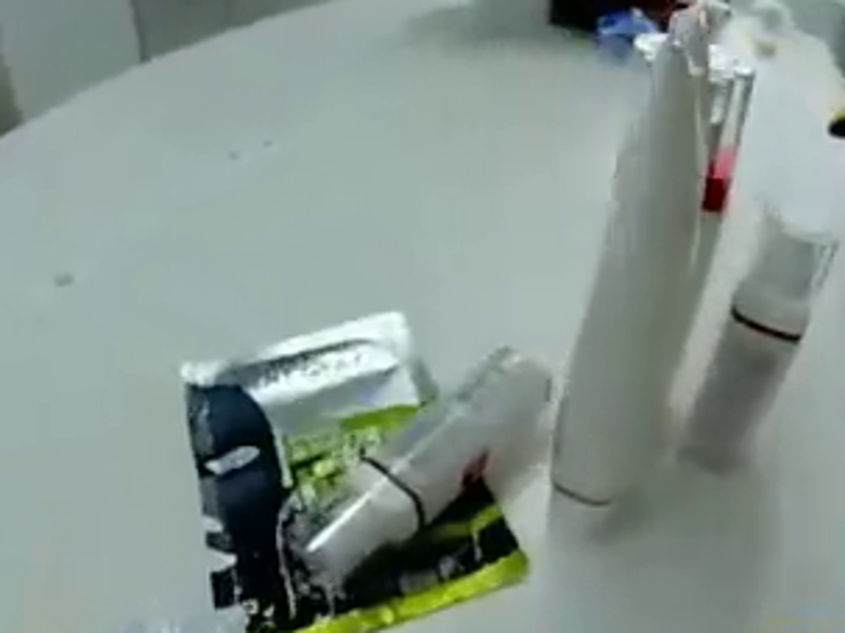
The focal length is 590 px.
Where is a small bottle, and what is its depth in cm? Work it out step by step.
Position in the image: (402, 483)
Edge pixels: (398, 433), (452, 500)
Size in pixels = √((452 − 398)² + (500 − 433)²) = 86 px
Physical size ≈ 3.2 cm
Distance from the camera = focal length × physical size / size in pixels = 590 × 3.2 / 86 = 22.0 cm
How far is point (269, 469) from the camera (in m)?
0.244
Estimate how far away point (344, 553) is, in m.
0.194
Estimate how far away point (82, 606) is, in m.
0.197
